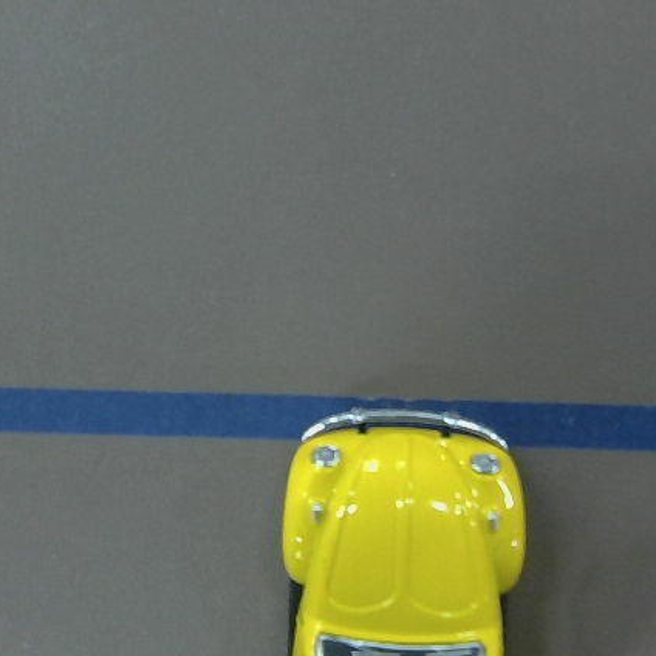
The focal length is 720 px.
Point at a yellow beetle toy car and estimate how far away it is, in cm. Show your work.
Position in the image: (409, 559)
Opposite edges: (282, 544), (526, 544)
Size in the image = 526 - 282 = 244 px
Real size ≈ 4.8 cm
Distance from the camera = focal length · real size / size in the image = 720 · 4.8 / 244 = 14.2 cm
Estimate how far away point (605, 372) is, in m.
0.16
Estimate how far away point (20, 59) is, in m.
0.16
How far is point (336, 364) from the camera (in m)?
0.16
